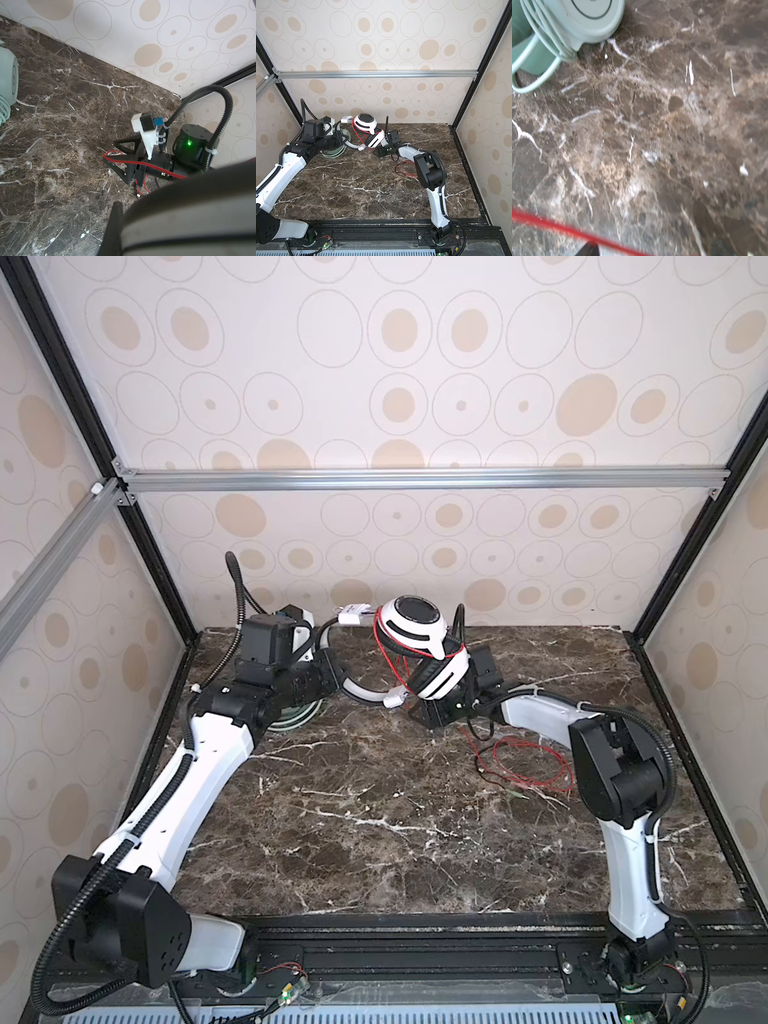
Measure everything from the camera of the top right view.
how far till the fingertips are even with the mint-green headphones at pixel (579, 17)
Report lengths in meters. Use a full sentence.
The approach depth from the fingertips to the mint-green headphones at pixel (579, 17) is about 0.171 m.
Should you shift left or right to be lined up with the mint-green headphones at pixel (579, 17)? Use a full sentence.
In this image, the mint-green headphones at pixel (579, 17) sits on the gripper's left.
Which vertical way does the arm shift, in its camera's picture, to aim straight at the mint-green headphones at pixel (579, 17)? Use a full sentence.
To face the mint-green headphones at pixel (579, 17) head-on, the arm should shift in its camera frame up.
